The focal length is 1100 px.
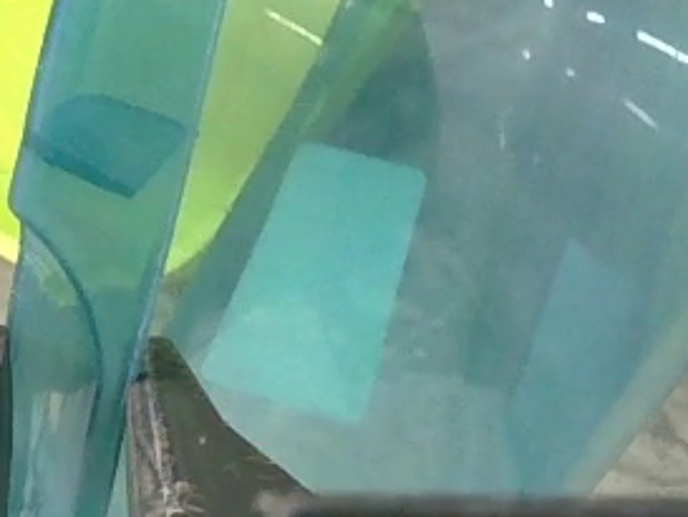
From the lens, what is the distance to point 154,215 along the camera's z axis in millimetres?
124

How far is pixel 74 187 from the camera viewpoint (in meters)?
0.121

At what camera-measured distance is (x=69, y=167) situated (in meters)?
0.120

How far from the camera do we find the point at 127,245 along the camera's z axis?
4.89 inches

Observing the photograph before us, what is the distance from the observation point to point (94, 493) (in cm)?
13.6

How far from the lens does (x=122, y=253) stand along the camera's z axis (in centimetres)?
12.4

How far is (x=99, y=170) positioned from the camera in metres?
0.121

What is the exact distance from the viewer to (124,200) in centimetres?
12.2
